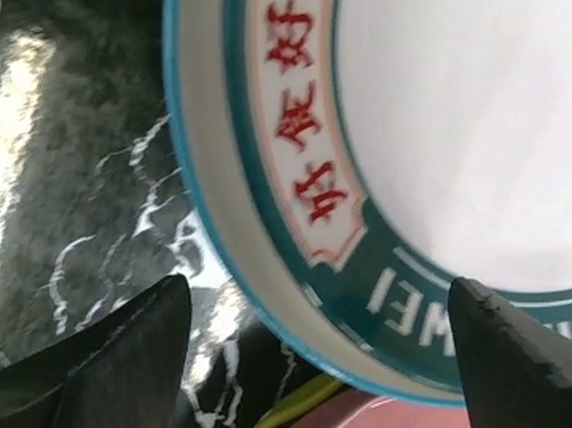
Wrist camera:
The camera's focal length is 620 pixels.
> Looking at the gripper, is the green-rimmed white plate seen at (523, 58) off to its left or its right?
right
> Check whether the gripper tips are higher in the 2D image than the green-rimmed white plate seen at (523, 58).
no
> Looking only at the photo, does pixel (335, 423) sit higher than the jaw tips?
no
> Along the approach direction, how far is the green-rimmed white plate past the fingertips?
~5.6 centimetres
